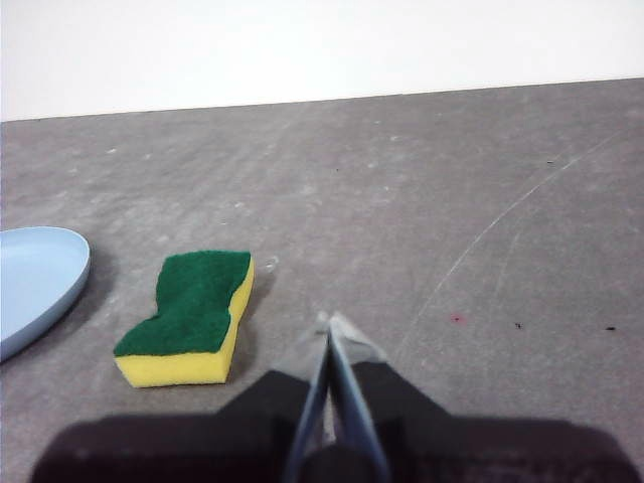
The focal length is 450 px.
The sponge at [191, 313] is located 18.6 cm from the end effector's fingertips.
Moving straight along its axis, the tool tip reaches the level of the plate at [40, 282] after 24.4 cm.
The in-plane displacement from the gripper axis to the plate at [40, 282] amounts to 25.3 cm left and 10.7 cm down.
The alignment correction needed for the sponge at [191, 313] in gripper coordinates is 9.0 cm left and 7.9 cm down.
